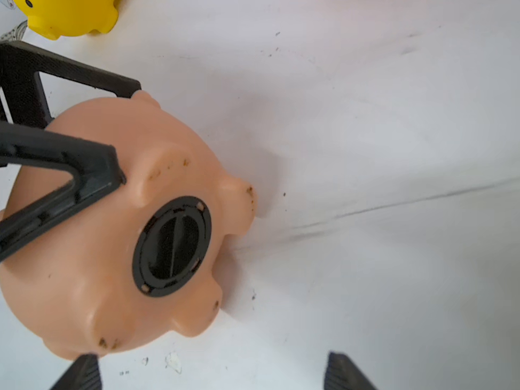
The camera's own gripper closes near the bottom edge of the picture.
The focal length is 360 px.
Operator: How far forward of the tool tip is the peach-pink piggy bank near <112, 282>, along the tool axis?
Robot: ~3.5 cm.
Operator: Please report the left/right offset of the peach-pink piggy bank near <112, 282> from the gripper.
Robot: 3.5 cm to the left.
